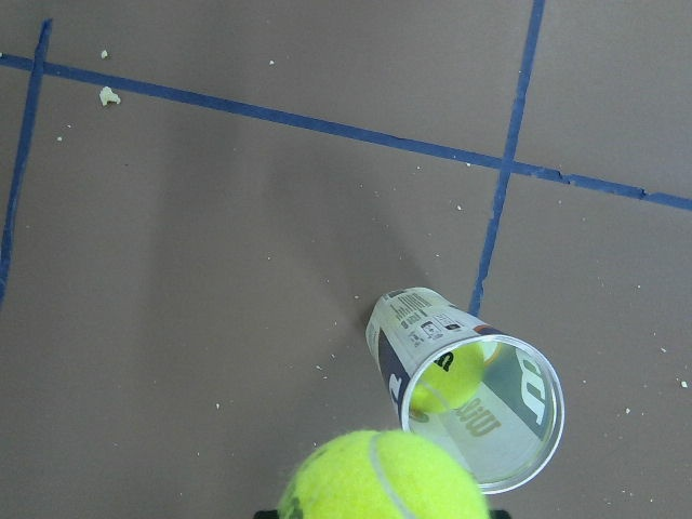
Q: Can you tell how far the point at x=309, y=279 is from the camera?
A: ~0.435 meters.
Q: How far away does the point at x=613, y=450 sit from the point where this was shot?
A: ~0.460 meters.
Q: What's the camera depth reading for the point at x=317, y=471?
A: ~0.152 meters.
Q: I want to know how far the point at x=70, y=226 is from the camera.
A: ~0.423 meters.
Q: How far off is the point at x=260, y=194 from whoever took this picture?
A: ~0.428 meters.
Q: what depth is the point at x=475, y=150 at
A: ~0.432 meters.
Q: So how far away from us is the point at x=28, y=185 in this picture?
A: ~0.419 meters.
